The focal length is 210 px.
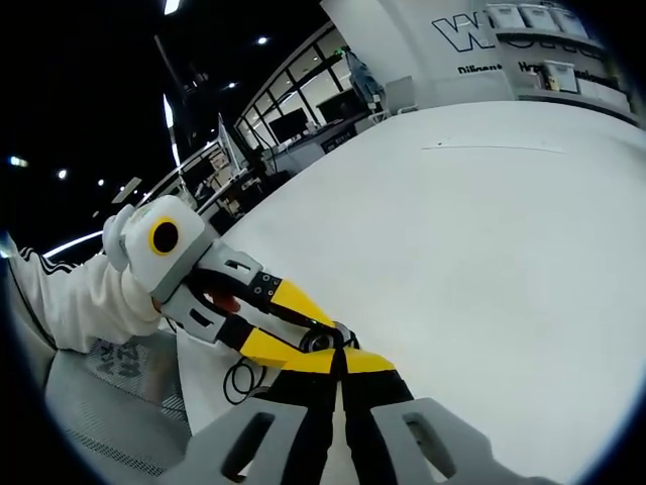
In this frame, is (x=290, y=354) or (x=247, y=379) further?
(x=247, y=379)

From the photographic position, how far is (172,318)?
124 mm

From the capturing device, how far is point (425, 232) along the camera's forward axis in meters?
0.195

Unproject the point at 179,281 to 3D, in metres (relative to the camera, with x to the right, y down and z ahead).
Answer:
(-0.127, 0.027, 0.141)

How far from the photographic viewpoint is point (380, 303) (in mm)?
160

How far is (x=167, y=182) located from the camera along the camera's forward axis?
166.30 inches

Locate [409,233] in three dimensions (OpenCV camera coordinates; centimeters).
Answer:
(7.6, -1.4, 20.6)

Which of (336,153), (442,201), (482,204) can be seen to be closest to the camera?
(482,204)

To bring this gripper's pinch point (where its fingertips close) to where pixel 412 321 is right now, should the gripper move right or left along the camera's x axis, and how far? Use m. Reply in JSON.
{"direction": "right", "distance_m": 0.050}

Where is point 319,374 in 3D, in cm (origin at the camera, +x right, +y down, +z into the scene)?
(-0.6, 5.0, 7.5)

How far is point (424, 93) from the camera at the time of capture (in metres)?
1.582

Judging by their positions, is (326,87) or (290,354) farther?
(326,87)

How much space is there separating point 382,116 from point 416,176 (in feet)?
7.423

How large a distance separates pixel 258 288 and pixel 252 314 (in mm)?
101

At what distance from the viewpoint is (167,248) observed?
12.2 cm

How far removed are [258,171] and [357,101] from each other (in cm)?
204.0

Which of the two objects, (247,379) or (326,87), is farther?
(326,87)

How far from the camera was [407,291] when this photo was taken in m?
0.156

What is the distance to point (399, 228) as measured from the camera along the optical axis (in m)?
0.219

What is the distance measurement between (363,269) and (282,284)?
8.3cm

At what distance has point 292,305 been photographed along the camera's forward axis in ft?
0.454

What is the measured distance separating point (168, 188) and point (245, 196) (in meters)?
3.119

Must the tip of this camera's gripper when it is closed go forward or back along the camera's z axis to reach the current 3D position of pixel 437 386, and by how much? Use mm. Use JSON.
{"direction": "back", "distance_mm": 33}

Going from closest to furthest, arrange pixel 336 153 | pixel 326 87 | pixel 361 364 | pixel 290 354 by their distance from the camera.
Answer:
1. pixel 361 364
2. pixel 290 354
3. pixel 336 153
4. pixel 326 87

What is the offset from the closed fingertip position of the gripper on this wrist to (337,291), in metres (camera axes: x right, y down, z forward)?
(0.000, -0.022, 0.067)

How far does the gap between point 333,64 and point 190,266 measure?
12.979ft

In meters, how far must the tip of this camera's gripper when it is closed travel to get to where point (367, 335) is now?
0.027
